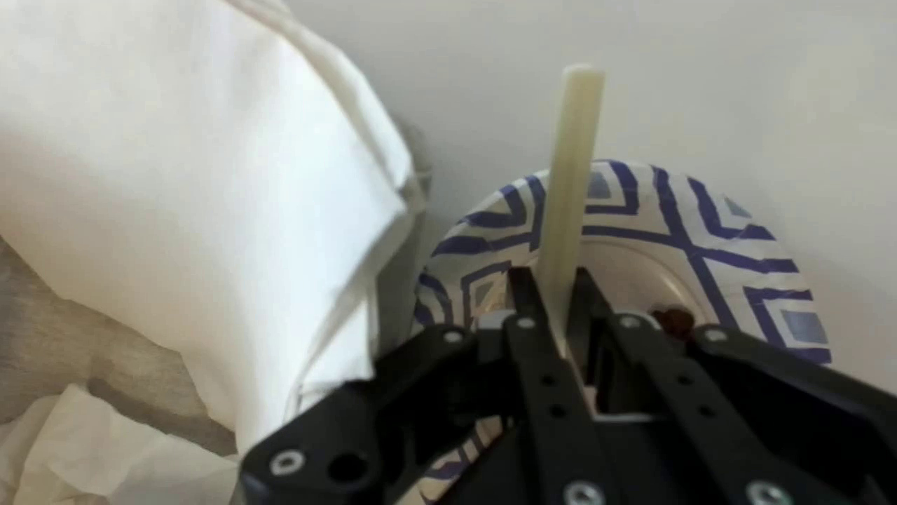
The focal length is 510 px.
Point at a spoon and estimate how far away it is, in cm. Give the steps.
Location: (571, 169)
Endpoints: (544, 207), (583, 212)
Apparent size = sqrt((583 - 544)**2 + (212 - 207)**2) = 39 px
Physical size ~ 1.1 cm
Depth = focal length * physical size / apparent size = 510 * 1.1 / 39 = 14.4 cm
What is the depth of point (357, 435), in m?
0.089
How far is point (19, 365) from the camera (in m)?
0.174
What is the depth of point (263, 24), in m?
0.105
